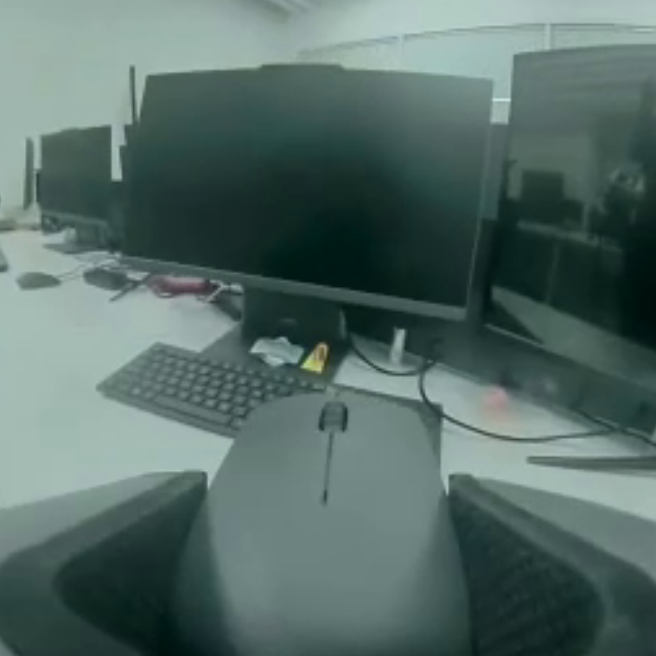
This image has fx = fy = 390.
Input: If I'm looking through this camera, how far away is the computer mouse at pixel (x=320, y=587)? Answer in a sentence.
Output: The computer mouse at pixel (x=320, y=587) lies at roughly 7.3 centimeters from the camera.
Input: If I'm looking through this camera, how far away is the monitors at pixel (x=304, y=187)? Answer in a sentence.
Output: The monitors at pixel (x=304, y=187) lies at roughly 53.1 centimeters from the camera.
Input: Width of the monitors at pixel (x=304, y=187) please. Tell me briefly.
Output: The monitors at pixel (x=304, y=187) is roughly 33.2 centimeters across.
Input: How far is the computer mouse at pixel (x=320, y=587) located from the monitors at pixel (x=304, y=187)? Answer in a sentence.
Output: Measured point to point, the computer mouse at pixel (x=320, y=587) and the monitors at pixel (x=304, y=187) are 50.0 centimeters apart.
